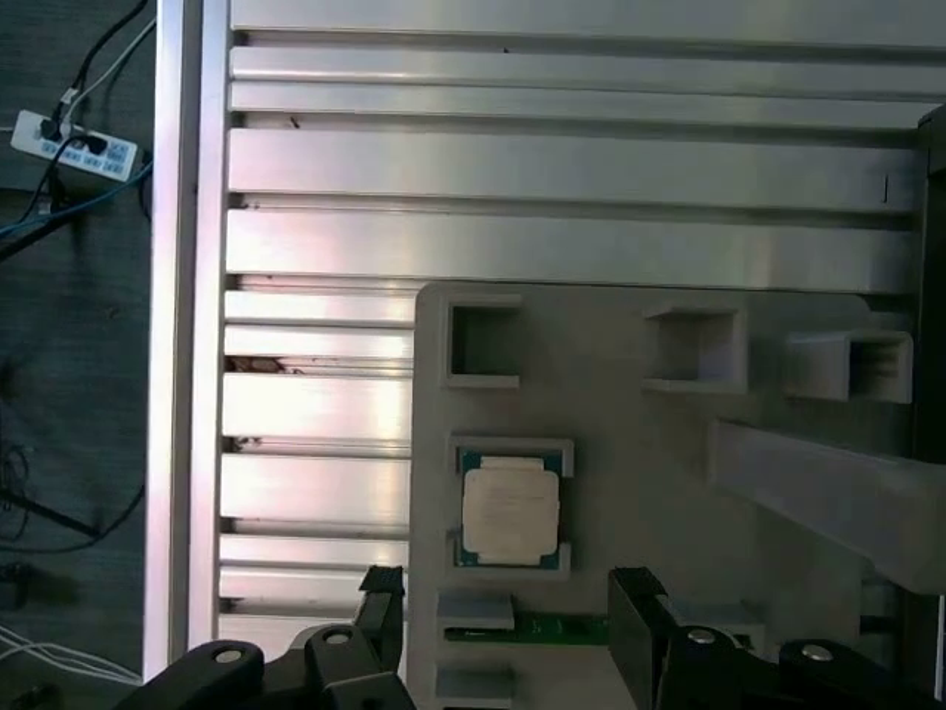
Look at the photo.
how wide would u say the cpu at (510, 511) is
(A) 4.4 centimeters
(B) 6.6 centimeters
(A)
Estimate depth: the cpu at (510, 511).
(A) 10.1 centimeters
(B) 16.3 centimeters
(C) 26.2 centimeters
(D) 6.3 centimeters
(C)
